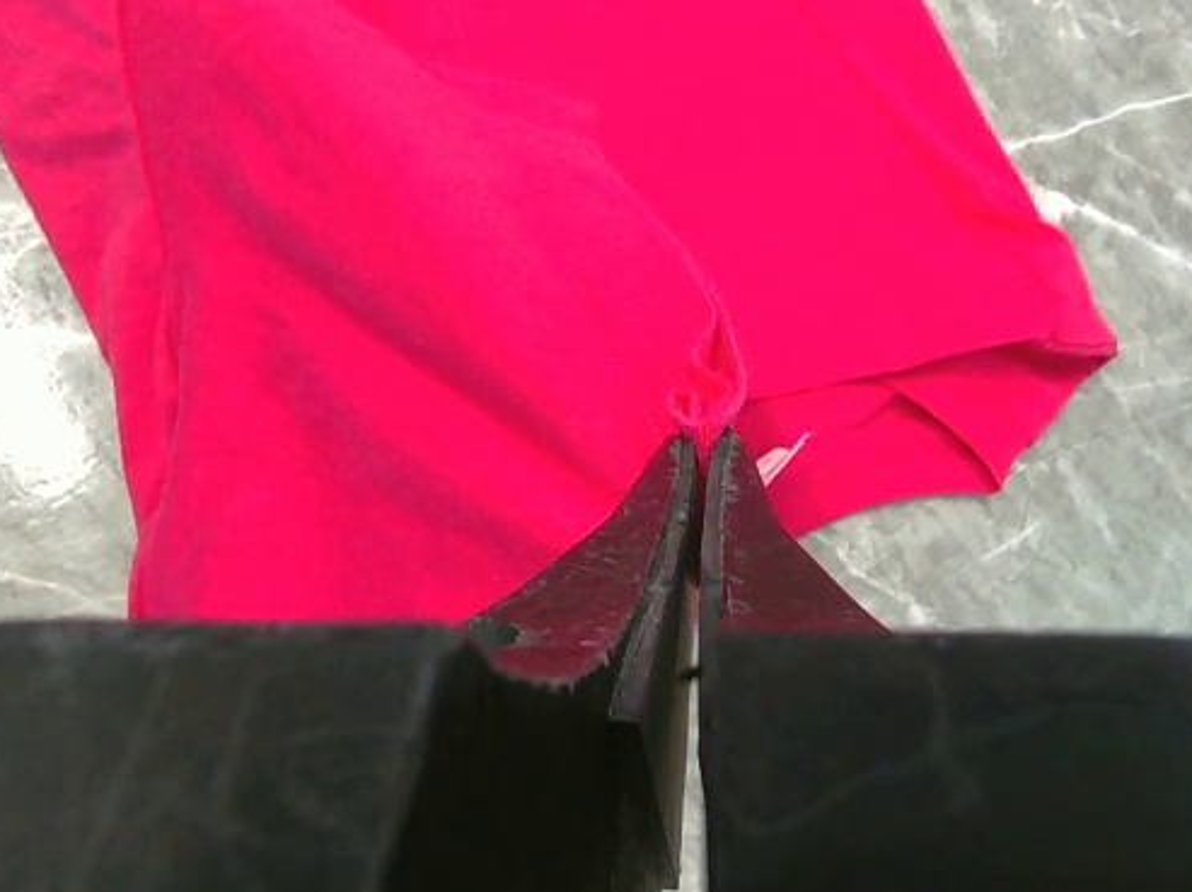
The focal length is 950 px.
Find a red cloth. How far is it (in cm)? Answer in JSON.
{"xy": [407, 93], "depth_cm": 24.0}
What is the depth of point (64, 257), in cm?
25.4
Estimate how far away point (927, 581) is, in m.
0.334
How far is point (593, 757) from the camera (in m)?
0.049
